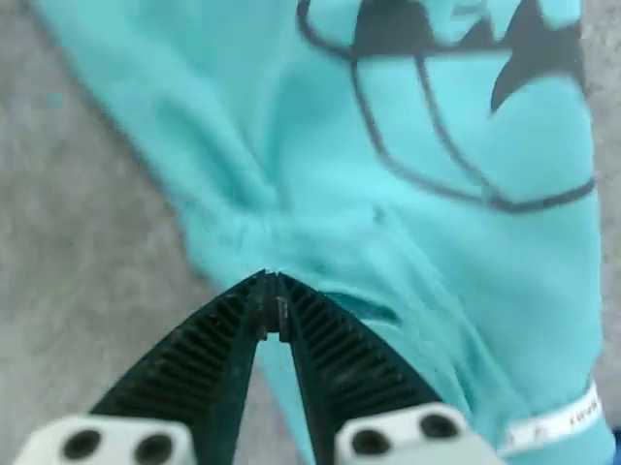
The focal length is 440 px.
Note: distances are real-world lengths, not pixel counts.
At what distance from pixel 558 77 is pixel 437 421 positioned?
113mm

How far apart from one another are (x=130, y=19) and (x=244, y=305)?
0.091m

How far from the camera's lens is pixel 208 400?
0.085m

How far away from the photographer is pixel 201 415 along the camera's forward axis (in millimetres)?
81

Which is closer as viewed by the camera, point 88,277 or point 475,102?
point 475,102

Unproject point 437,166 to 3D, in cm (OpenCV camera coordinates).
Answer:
(4.3, -2.0, 14.3)

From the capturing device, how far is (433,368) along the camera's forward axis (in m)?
0.160

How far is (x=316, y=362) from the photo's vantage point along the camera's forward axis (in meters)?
0.097

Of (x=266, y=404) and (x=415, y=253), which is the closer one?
(x=415, y=253)

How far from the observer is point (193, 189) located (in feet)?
0.472

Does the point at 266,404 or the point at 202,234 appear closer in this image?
the point at 202,234

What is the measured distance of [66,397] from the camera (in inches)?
7.14

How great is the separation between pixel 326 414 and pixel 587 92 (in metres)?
0.138

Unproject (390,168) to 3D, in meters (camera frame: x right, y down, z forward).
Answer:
(0.028, -0.019, 0.143)

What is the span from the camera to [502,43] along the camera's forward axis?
13.4 centimetres

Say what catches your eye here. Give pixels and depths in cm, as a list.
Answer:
- teal shirt [437, 263]: 15.1 cm

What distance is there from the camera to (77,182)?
0.490ft

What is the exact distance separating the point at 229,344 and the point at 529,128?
0.114 m
